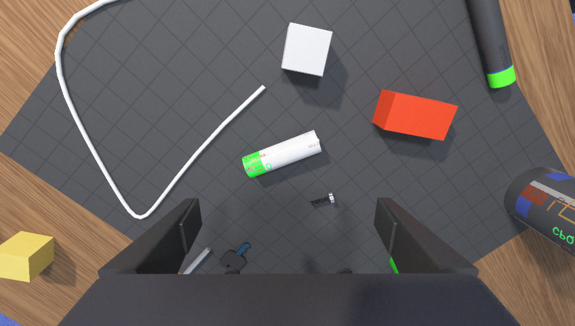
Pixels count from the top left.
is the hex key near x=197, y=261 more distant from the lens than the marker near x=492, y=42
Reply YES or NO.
YES.
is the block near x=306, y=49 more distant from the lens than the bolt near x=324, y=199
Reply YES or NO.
NO.
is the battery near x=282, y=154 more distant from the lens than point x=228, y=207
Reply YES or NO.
NO.
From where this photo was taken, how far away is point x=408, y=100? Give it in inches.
I'd say 8.4 inches.
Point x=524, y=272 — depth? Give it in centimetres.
32.9 centimetres, roughly.
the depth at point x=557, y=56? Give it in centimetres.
Roughly 23.5 centimetres from the viewpoint.
